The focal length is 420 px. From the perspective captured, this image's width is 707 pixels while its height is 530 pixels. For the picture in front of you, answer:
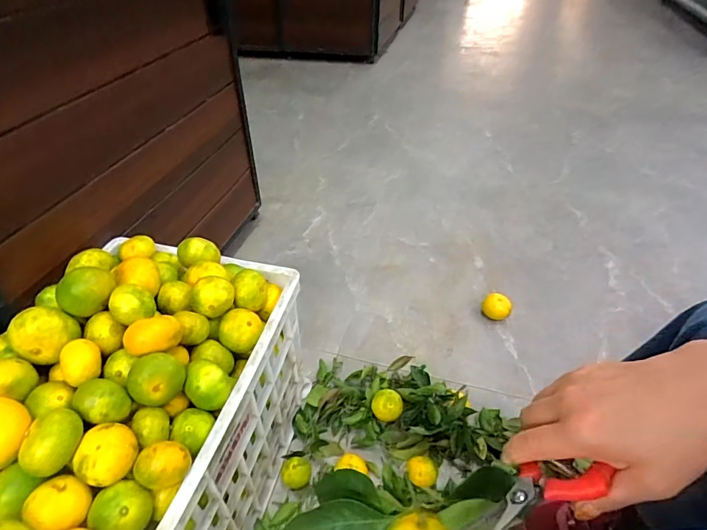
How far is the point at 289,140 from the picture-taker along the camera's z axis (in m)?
1.59

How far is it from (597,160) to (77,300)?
147.3cm

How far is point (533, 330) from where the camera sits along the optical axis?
3.051ft

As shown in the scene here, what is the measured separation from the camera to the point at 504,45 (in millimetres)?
2189

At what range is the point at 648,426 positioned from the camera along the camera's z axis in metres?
0.27

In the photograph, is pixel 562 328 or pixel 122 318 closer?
pixel 122 318

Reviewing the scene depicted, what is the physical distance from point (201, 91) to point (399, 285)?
614 mm

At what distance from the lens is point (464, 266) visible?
3.555 ft

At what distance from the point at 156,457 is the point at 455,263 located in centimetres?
84.9

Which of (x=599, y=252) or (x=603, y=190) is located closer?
(x=599, y=252)

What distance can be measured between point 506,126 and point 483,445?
127.6 centimetres

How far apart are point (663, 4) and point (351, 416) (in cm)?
258.1

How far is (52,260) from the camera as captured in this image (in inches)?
25.32

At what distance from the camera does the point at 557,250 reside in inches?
43.61

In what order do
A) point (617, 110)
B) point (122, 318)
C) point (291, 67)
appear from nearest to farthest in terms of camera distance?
point (122, 318) < point (617, 110) < point (291, 67)

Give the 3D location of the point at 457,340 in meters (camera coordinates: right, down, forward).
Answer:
(0.220, 0.161, 0.917)

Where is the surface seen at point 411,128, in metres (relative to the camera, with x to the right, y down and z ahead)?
(0.223, -0.531, 1.649)

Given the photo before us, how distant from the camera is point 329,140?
1.58 metres

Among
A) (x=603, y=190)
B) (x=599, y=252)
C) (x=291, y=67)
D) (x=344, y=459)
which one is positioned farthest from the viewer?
(x=291, y=67)

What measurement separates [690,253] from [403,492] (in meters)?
0.91

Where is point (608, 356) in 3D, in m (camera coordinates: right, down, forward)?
(0.508, 0.184, 0.877)

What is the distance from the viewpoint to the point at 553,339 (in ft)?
2.99

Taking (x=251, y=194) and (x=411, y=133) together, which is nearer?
(x=251, y=194)
